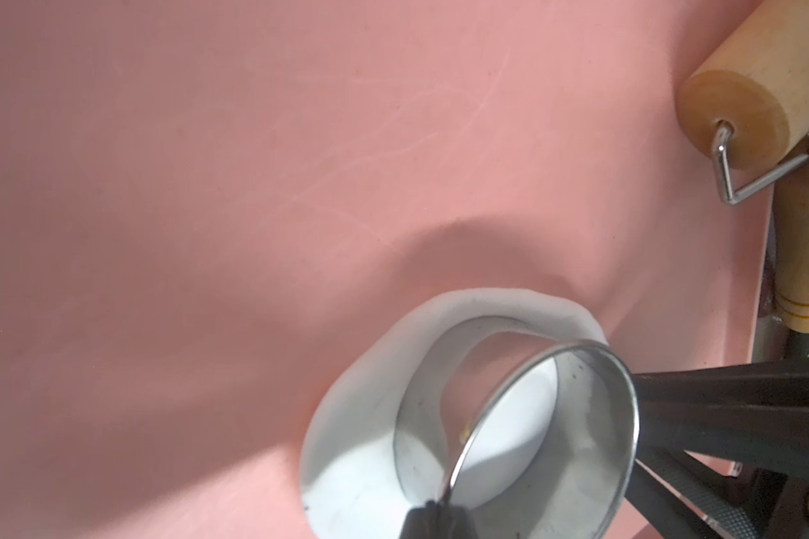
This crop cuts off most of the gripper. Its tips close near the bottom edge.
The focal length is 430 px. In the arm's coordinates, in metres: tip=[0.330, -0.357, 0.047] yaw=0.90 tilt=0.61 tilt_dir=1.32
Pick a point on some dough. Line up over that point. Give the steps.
Dough: at (351, 490)
Where the gripper would land: (389, 470)
Offset right in the picture ≈ -0.008 m
Offset up in the picture ≈ -0.005 m
Picture right, in the arm's axes = (cos(yaw), sin(yaw)) = (cos(0.90), sin(0.90)) = (0.622, 0.783)
Picture up, in the arm's axes = (-sin(yaw), cos(yaw)) = (-0.783, 0.622)
Move = offset right × picture right + offset up × picture up = -0.008 × (0.622, 0.783) + (-0.005) × (-0.783, 0.622) = (-0.001, -0.009) m
Target = tip + move = (0.330, -0.357) + (-0.001, -0.009) = (0.329, -0.366) m
Distance to move = √((-0.001)² + (-0.009)²) = 0.009 m
Lined up before the move (within 0.02 m)? 0.009 < 0.02, so yes
